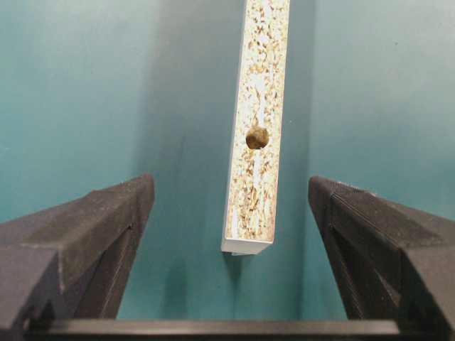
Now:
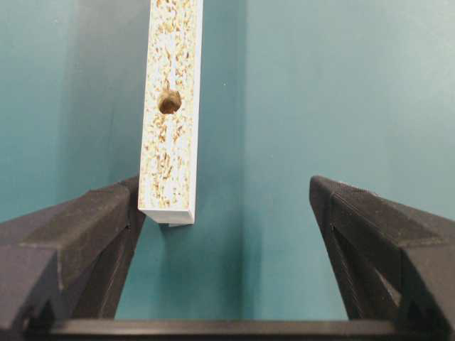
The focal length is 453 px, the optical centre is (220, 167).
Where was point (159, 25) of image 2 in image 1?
[250, 66]
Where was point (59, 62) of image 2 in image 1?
[135, 91]
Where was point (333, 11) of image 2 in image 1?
[395, 57]
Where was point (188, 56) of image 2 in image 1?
[276, 96]
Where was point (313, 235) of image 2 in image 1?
hidden
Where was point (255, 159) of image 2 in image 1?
hidden
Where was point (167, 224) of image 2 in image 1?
[230, 253]
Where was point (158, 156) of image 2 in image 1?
[245, 189]
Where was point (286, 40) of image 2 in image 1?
[350, 82]
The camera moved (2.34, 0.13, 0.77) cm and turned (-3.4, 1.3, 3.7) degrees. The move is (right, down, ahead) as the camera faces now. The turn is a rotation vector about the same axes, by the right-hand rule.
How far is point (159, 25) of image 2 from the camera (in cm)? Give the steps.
In image 1: (250, 66)
Lens distortion: small
With the camera's turn undone = (250, 66) rotated by (3.4, -1.3, -3.7) degrees = (233, 36)
Parallax in x = 233 − 159 = 74 px
Pixels from centre = 233 − 220 = 13 px
Depth = (focal length × move right − pixels from centre × move ahead) ÷ parallax = (453 × 2.34 − 13 × 0.77) ÷ 74 = (1060.02 − 10.01) ÷ 74 = 1050.01 ÷ 74 = 14.2 cm
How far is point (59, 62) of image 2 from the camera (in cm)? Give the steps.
In image 1: (135, 91)
Lens distortion: small
With the camera's turn undone = (135, 91) rotated by (3.4, -1.3, -3.7) degrees = (118, 69)
Parallax in x = 118 − 59 = 59 px
Pixels from centre = 118 − 220 = -102 px
Depth = (focal length × move right − pixels from centre × move ahead) ÷ parallax = (453 × 2.34 − (-102) × 0.77) ÷ 59 = (1060.02 − (-78.54)) ÷ 59 = 1138.56 ÷ 59 = 19.3 cm
